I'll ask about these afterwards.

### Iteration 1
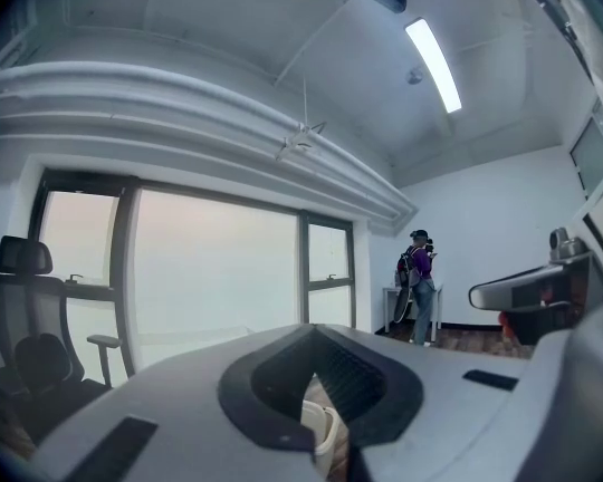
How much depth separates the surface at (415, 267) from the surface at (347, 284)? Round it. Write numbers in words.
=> Fifty-nine centimetres

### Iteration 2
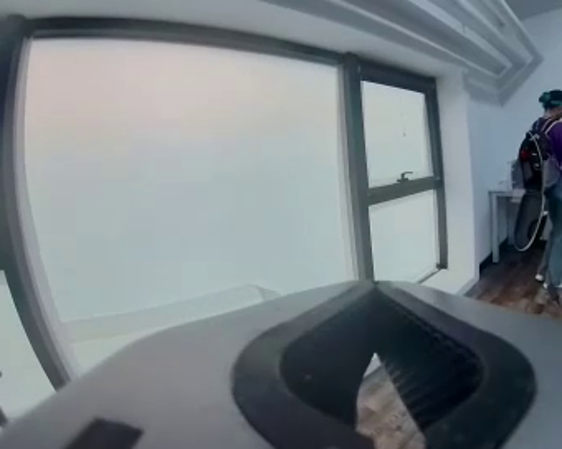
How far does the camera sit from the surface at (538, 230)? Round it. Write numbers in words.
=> One hundred eleven centimetres
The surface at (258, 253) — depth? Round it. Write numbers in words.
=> One hundred thirty-three centimetres
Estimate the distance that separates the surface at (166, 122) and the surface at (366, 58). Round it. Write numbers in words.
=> One hundred twenty-one centimetres
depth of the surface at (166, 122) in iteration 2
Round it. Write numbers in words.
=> One hundred five centimetres
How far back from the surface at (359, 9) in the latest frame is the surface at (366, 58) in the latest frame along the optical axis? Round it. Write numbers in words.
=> Thirty-six centimetres
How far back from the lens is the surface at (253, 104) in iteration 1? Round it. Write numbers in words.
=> Eighty centimetres
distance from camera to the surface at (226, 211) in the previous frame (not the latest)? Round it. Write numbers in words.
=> One hundred fifty-three centimetres
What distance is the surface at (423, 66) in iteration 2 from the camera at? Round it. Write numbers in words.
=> One hundred thirty-two centimetres
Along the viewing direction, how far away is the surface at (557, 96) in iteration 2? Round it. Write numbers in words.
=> Eighty-four centimetres
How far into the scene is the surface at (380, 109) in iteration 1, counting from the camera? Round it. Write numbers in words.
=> One hundred ninety-two centimetres
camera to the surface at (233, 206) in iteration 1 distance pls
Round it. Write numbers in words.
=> One hundred fifty-seven centimetres
